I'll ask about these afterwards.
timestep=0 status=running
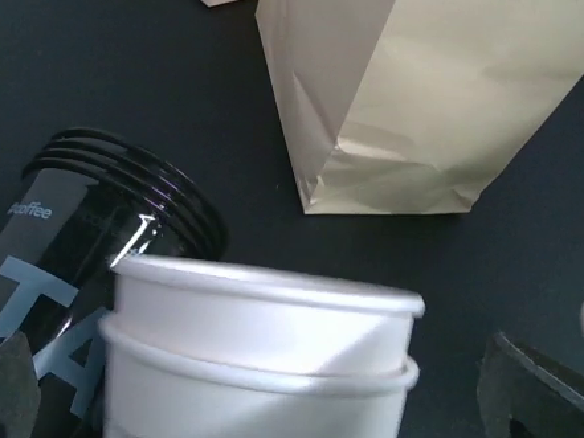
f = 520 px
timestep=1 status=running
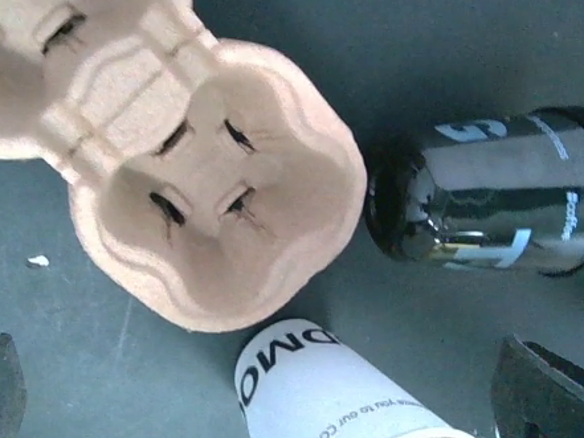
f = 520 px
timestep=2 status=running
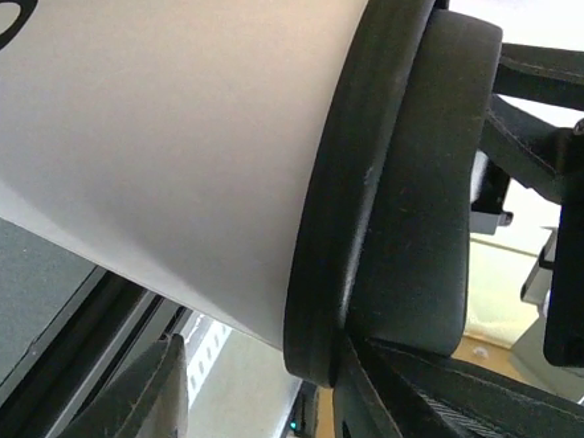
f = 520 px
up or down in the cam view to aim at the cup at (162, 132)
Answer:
Up.
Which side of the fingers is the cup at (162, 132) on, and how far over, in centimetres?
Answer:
1.6 centimeters left.
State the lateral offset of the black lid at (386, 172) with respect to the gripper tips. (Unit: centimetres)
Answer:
1.9 centimeters right.
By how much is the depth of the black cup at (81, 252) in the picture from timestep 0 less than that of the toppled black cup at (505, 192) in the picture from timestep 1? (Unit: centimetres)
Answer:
5.4 centimeters.
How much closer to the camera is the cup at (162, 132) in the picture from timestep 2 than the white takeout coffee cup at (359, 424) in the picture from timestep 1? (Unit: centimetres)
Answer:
10.4 centimeters.
